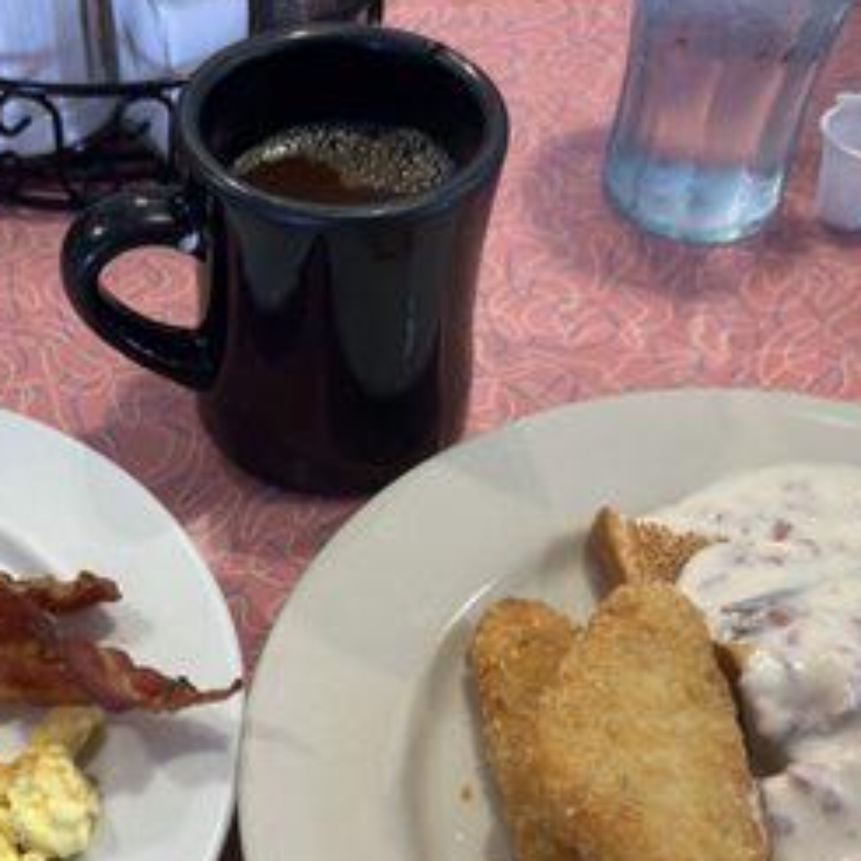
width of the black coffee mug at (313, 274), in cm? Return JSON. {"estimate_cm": 8.8}
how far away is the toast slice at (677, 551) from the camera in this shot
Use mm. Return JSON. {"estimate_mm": 466}
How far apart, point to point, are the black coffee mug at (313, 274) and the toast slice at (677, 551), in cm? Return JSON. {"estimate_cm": 10.0}
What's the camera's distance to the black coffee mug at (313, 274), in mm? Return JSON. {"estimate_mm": 443}
